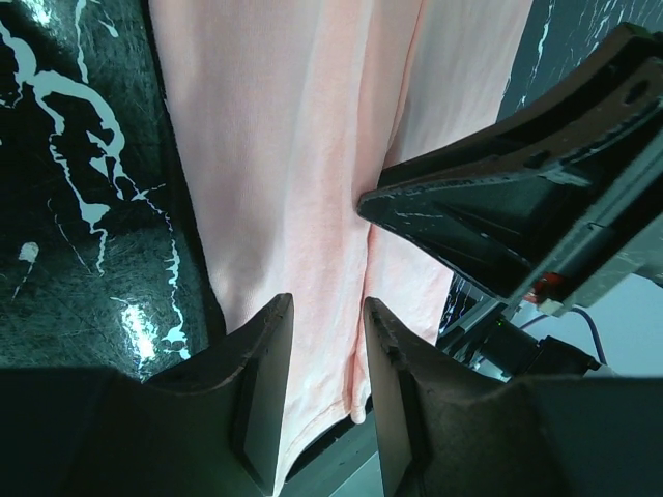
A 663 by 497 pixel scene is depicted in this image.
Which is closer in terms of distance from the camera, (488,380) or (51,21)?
(488,380)

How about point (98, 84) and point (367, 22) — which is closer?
point (98, 84)

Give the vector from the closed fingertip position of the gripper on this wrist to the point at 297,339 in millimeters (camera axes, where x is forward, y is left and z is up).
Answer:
(81, 18, -30)

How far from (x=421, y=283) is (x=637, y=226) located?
189 millimetres

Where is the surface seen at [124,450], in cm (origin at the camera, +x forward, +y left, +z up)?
(4.1, 2.1, -2.0)

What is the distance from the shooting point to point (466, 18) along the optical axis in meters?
0.195

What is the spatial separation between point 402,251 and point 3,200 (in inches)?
8.35

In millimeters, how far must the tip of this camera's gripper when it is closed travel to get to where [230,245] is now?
46

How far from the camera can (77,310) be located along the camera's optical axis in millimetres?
139

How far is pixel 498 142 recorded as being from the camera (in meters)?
0.169

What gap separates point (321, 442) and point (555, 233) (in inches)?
11.96

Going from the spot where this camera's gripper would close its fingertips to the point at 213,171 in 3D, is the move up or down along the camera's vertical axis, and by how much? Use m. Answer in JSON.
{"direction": "up", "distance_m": 0.048}

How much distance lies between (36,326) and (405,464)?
0.126 metres

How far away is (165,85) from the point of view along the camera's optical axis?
0.392ft

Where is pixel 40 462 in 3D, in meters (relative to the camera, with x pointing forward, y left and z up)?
(0.030, 0.022, -0.016)

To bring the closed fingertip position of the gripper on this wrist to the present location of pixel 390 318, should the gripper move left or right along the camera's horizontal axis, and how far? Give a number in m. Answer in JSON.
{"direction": "right", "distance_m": 0.019}

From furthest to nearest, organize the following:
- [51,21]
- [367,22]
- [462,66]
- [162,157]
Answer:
[462,66] → [367,22] → [162,157] → [51,21]

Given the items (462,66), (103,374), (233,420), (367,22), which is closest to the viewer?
(103,374)

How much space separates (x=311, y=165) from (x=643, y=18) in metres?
0.427

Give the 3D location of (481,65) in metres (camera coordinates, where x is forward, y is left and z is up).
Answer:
(0.224, -0.083, 0.105)

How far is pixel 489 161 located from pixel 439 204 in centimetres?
2.7

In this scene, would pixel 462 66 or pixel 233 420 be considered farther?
pixel 462 66

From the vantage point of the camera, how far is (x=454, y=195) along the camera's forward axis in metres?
0.171

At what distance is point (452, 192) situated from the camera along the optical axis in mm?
170

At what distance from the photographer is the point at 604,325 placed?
0.761 metres

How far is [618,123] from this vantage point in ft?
0.399

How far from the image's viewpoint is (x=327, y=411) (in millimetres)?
318
